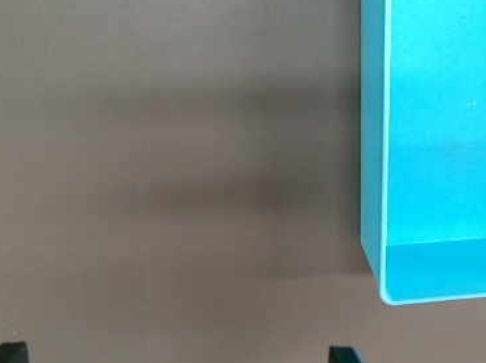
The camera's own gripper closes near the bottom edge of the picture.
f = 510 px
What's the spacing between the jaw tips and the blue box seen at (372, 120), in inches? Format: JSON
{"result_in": 14.2}
